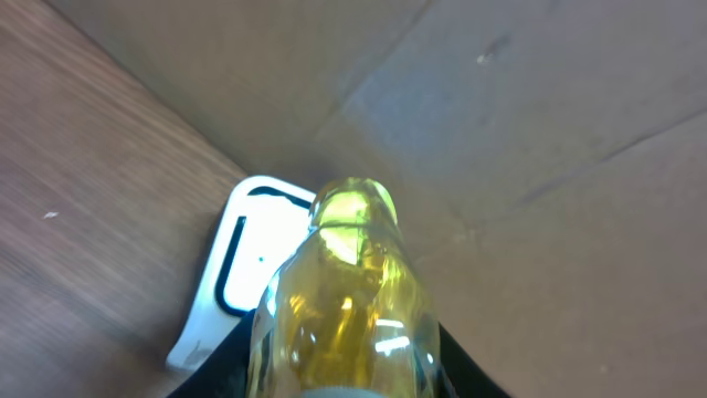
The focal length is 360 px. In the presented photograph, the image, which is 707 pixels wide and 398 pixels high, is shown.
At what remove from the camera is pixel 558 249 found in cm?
27.4

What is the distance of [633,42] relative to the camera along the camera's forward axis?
183mm

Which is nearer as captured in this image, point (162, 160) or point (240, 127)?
point (162, 160)

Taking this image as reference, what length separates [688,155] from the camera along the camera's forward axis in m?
0.202

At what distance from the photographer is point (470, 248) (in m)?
0.308

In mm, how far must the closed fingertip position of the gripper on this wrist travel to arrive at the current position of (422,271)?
266

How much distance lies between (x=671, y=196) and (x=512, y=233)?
99 millimetres

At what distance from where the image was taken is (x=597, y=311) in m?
0.293

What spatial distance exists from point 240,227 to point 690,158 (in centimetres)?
26.8

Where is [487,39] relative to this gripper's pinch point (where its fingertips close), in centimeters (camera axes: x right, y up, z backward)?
(8.1, 12.8, -11.5)

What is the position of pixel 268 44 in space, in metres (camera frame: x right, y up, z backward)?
(-0.062, 0.116, -0.272)

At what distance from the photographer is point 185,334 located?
205 millimetres

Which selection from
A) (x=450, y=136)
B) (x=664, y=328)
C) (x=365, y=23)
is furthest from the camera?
(x=664, y=328)

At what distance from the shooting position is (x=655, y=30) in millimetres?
176

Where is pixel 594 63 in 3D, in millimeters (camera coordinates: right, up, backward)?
(134, 73, -195)

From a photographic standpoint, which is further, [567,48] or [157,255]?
[157,255]

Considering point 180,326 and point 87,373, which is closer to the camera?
point 87,373

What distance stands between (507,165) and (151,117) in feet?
0.987

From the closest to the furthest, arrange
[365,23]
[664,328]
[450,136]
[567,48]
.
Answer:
1. [567,48]
2. [365,23]
3. [450,136]
4. [664,328]

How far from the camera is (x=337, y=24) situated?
0.242m

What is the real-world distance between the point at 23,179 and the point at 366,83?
245mm

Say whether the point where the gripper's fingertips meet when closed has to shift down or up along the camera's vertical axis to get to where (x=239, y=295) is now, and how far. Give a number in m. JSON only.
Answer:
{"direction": "down", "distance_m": 0.025}

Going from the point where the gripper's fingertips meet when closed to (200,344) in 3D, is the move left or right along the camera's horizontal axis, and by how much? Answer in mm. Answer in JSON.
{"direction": "left", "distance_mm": 88}

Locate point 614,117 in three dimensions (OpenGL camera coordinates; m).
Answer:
(0.154, 0.046, -0.206)

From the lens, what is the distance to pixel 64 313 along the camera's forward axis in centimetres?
22.0

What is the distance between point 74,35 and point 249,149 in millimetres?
182

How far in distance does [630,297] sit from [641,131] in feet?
0.468
